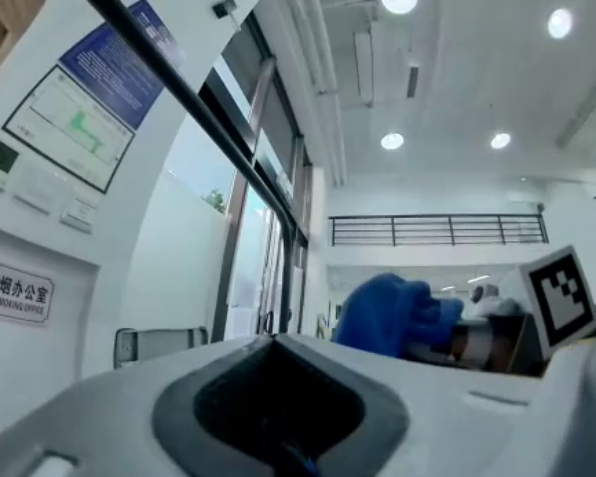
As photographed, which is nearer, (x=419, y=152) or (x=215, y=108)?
(x=215, y=108)

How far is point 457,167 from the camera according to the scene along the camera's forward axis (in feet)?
15.936

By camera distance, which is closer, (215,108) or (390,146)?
(215,108)

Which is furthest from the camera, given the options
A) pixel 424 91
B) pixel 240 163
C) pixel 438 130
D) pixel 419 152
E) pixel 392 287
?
pixel 419 152

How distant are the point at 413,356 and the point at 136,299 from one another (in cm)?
106.1

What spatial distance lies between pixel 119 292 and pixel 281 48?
3.366m

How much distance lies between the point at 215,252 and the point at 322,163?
12.411ft

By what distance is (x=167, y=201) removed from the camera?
98.4cm

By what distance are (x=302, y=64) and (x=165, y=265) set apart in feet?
11.032

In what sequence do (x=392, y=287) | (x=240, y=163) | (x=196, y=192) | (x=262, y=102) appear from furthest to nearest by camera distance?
(x=262, y=102) → (x=196, y=192) → (x=240, y=163) → (x=392, y=287)

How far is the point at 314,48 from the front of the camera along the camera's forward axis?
2.455 m

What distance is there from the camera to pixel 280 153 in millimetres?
3103

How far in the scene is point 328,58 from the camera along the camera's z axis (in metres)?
2.575

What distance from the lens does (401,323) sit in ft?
0.384

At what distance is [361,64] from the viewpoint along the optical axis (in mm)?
3009

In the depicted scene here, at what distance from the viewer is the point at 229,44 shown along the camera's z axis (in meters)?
1.617

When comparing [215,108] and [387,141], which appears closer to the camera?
[215,108]

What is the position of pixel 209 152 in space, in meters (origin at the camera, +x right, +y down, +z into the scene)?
(-0.639, -0.639, 1.376)

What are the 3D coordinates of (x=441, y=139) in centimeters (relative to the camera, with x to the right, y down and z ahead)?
(346.6, -231.6, 425.7)

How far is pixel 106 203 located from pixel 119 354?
69.5 cm

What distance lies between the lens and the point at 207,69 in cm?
74.1

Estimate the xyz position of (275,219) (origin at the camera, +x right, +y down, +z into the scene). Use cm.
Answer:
(-26.3, -22.5, 247.5)

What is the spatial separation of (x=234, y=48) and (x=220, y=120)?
122.8 cm
